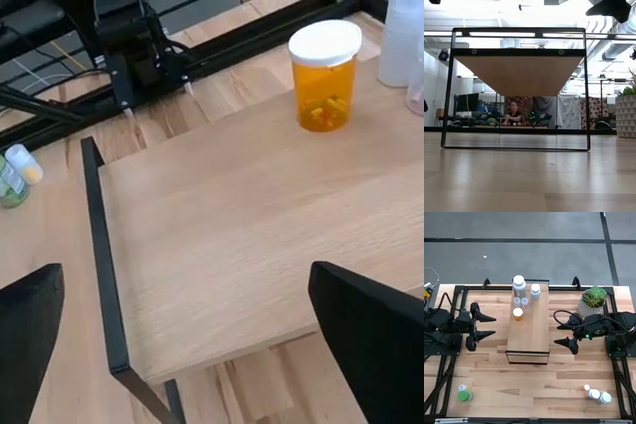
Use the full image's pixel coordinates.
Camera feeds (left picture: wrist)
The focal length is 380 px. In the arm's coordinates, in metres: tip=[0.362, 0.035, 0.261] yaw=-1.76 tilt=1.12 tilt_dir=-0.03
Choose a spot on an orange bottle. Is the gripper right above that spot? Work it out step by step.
Orange bottle: pixel (325, 77)
Where the gripper would land: (253, 399)
Error right in the image ≈ 0.085 m
Error up in the image ≈ 0.177 m
Image right, in the arm's axes = (cos(yaw), sin(yaw)) = (cos(-1.76), sin(-1.76)) = (-0.188, -0.982)
Image up, in the arm's axes = (-sin(yaw), cos(yaw)) = (0.982, -0.188)
Move = error right * image right + error up * image up = 0.085 * (-0.188, -0.982) + 0.177 * (0.982, -0.188) = (0.158, -0.117) m
Target = tip + move = (0.362, 0.035) + (0.158, -0.117) = (0.520, -0.082) m
Distance to move = sqrt(0.158^2 + (-0.117)^2) = 0.197 m
Lined up (within 0.02 m)? 0.197 >= 0.02, so no
